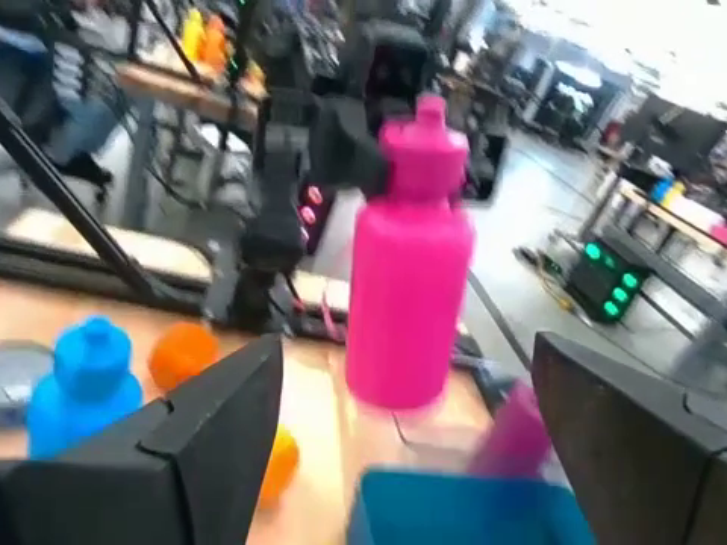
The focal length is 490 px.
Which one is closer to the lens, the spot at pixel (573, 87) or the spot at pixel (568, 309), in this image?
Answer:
The spot at pixel (568, 309).
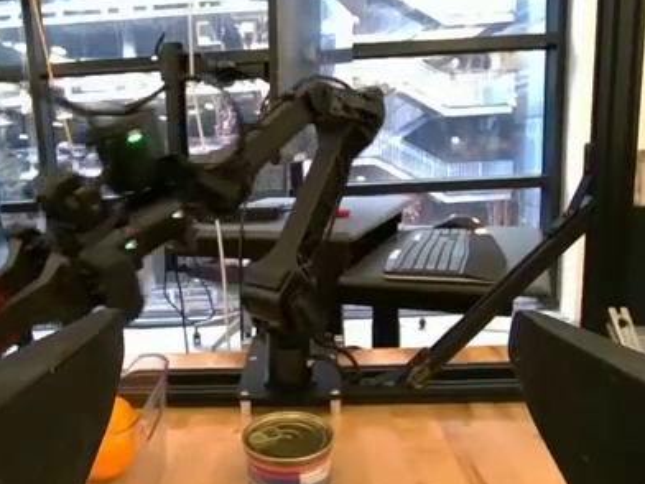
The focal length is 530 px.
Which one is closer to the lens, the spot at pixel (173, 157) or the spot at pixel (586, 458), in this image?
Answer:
The spot at pixel (586, 458).
